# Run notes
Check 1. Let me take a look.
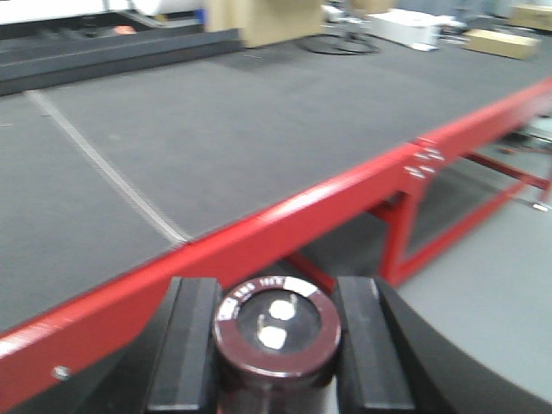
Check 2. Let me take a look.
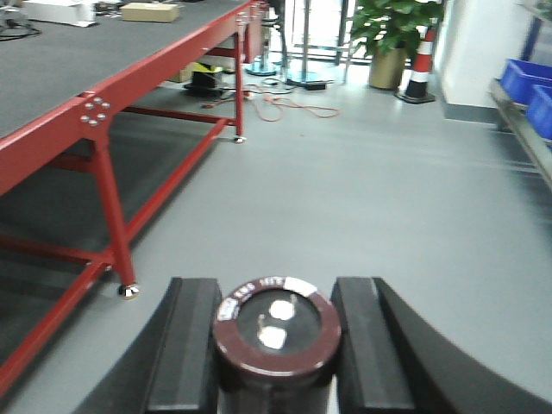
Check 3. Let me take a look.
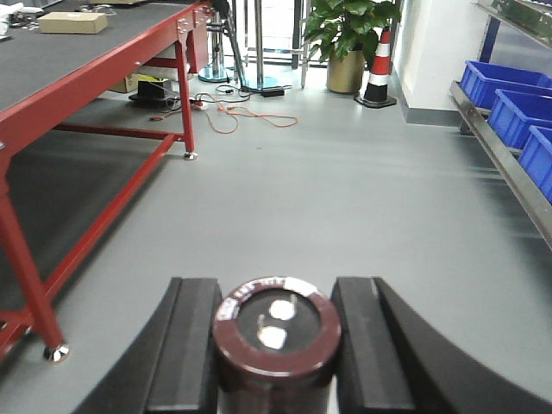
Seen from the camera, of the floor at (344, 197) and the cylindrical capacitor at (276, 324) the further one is the floor.
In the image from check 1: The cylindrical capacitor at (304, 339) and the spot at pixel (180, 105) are 108.8 cm apart.
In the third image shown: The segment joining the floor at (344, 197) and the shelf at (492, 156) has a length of 66.4 cm.
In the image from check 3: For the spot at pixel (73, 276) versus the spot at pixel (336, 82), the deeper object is the spot at pixel (336, 82).
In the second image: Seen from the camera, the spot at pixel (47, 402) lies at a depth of 122.6 cm.
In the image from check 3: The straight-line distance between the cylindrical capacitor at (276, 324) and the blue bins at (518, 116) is 197.6 cm.
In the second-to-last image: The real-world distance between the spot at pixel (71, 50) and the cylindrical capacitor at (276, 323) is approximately 173.5 cm.
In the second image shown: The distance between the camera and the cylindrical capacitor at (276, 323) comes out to 10.0 cm.
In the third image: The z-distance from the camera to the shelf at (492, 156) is 186.0 cm.
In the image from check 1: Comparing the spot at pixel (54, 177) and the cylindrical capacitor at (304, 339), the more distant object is the spot at pixel (54, 177).
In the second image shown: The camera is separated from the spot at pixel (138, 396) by 7.6 cm.
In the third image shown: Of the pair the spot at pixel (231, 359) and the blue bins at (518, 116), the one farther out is the blue bins at (518, 116).
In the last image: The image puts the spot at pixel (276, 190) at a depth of 212.1 cm.
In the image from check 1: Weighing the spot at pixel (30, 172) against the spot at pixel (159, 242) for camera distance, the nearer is the spot at pixel (159, 242).
